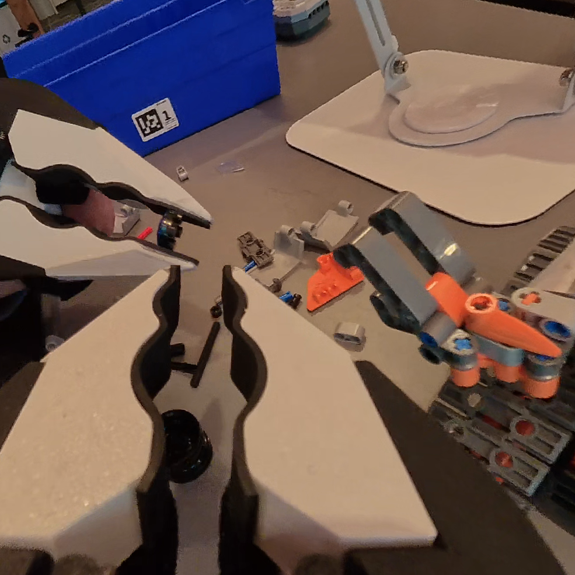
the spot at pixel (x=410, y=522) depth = 6.8 cm
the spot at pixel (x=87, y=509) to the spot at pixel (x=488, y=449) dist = 14.6 cm
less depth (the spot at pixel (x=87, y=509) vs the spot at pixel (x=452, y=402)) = The spot at pixel (x=87, y=509)
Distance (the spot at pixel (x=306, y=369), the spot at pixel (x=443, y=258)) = 6.7 cm
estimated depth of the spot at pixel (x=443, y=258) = 14.4 cm
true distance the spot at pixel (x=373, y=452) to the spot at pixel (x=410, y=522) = 1.2 cm
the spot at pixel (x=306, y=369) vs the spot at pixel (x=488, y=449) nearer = The spot at pixel (x=306, y=369)
